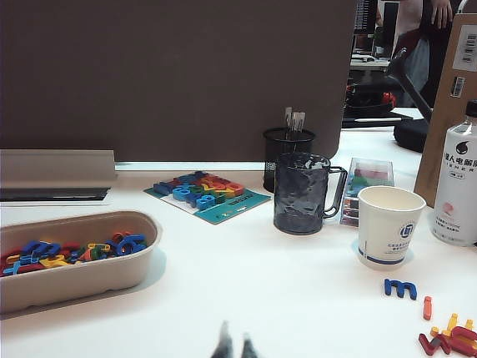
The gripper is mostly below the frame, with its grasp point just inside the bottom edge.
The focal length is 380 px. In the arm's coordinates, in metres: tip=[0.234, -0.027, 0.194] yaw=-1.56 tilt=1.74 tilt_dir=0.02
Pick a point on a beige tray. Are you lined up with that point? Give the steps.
Beige tray: at (74, 278)
Where the gripper would land, going straight down: below the image
Gap right in the image ~ -0.180 m
Gap up in the image ~ 0.230 m
Image right, in the arm's axes = (cos(yaw), sin(yaw)) = (cos(-1.56), sin(-1.56)) = (0.011, -1.000)
Image up, in the arm's axes = (-sin(yaw), cos(yaw)) = (1.000, 0.011)
Move = gap right * image right + gap up * image up = -0.180 * (0.011, -1.000) + 0.230 * (1.000, 0.011) = (0.228, 0.183) m
Goal = tip + move = (0.234, -0.027) + (0.228, 0.183) = (0.462, 0.156) m
Distance to move = sqrt(0.228**2 + 0.183**2) = 0.292 m
Lined up (within 0.02 m)? 0.292 >= 0.02, so no
